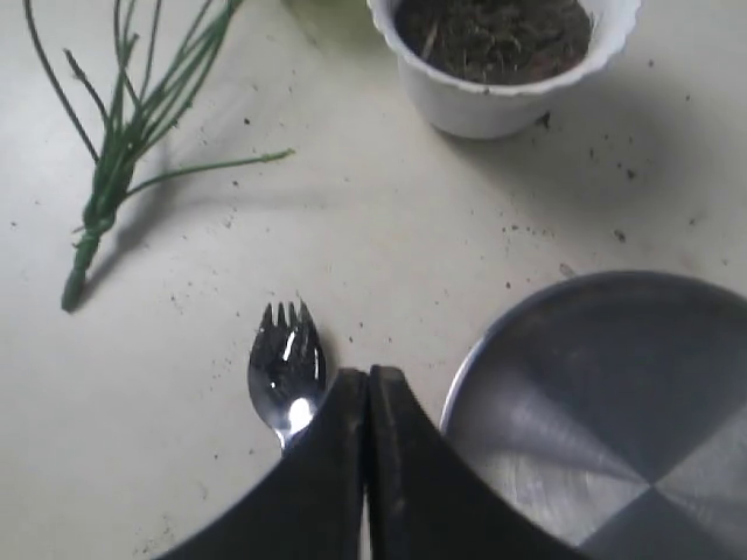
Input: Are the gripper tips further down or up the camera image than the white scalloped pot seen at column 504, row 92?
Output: Down.
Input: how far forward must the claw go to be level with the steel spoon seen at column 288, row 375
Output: 140 millimetres.
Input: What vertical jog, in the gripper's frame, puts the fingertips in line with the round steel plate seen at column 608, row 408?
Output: 93 millimetres down.
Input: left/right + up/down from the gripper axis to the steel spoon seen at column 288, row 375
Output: 38 millimetres to the left; 80 millimetres down.
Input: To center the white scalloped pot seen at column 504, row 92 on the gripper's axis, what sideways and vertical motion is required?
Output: 60 millimetres to the right; 51 millimetres up.
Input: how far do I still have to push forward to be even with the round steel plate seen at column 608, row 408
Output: 130 millimetres.
